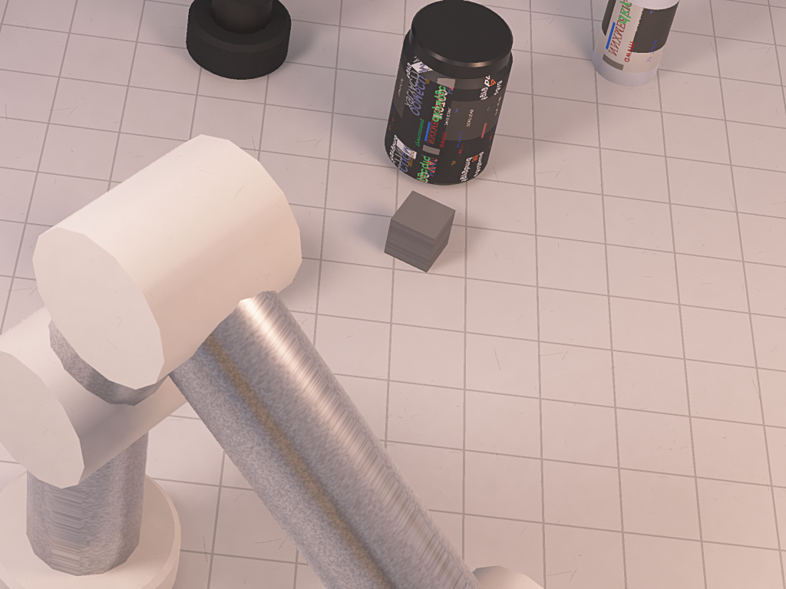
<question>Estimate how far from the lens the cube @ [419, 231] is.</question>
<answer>135 centimetres</answer>
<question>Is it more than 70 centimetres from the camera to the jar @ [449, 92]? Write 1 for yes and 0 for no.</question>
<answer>1</answer>
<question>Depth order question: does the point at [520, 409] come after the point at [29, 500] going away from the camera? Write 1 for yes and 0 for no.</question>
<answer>1</answer>
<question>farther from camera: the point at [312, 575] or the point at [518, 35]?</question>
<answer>The point at [518, 35]</answer>
